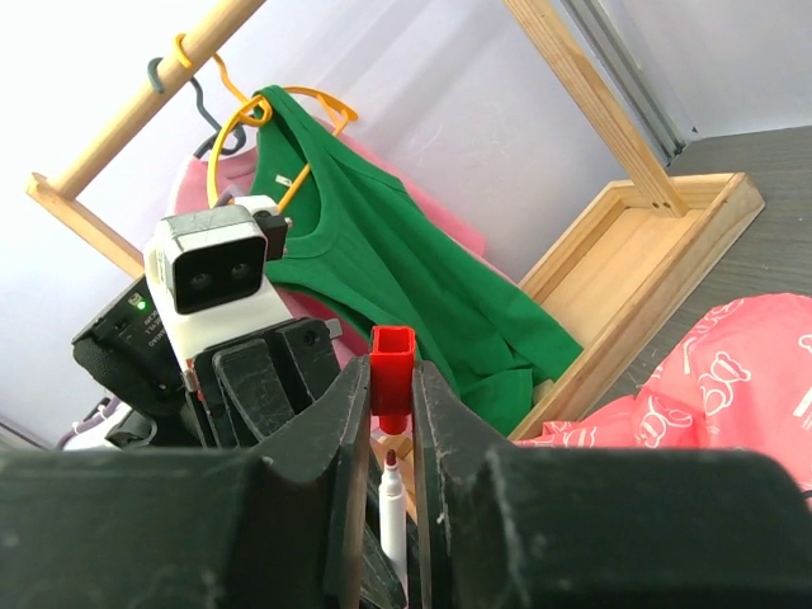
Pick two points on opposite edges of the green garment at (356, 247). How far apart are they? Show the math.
Physical size ≈ 41.2 cm
Opposite edges: (256, 169), (533, 385)
Size in pixels = sqrt((533 - 256)^2 + (385 - 169)^2) = 351 px
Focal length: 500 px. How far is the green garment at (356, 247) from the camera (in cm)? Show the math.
Distance from the camera = focal length * physical size / size in pixels = 500 * 41.2 / 351 = 58.7 cm
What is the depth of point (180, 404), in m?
0.303
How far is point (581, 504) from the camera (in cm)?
3.2
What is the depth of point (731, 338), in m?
0.440
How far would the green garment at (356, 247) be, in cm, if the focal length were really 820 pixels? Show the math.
Distance from the camera = focal length * physical size / size in pixels = 820 * 41.2 / 351 = 96.3 cm
